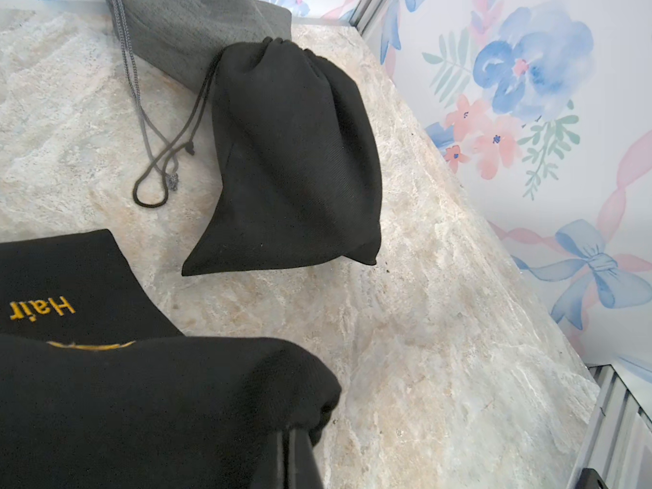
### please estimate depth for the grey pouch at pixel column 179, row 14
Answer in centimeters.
28.7 cm

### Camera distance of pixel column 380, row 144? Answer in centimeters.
51.9 cm

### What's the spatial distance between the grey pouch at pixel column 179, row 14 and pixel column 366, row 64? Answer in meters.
0.383 m

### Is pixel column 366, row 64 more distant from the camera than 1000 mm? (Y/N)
N

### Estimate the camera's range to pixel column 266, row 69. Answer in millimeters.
256 mm

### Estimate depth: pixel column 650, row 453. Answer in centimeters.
53.6 cm

